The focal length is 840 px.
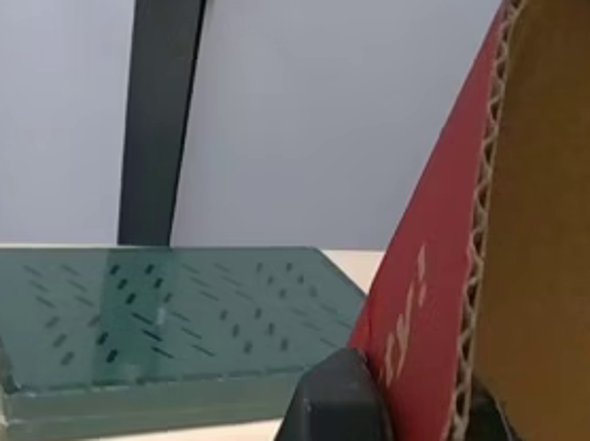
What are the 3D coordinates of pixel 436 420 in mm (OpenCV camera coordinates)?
(12, 16, 67)

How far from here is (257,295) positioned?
1.684ft

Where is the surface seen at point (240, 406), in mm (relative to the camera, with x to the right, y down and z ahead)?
(-27, 96, 424)

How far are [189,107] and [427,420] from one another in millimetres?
797

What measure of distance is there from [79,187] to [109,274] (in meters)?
0.336

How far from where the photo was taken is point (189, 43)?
0.790 meters

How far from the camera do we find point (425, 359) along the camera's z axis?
0.234 feet

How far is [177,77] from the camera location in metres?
0.801

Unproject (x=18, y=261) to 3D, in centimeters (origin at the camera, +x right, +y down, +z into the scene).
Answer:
(-16.2, 2.5, 49.6)

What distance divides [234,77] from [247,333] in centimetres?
43.5

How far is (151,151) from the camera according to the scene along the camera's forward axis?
0.824 meters

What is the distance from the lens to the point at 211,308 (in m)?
0.485

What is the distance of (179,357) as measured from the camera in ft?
1.397

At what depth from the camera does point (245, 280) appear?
531mm

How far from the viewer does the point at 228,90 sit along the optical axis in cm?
85.2

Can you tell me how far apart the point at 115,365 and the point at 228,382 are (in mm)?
56
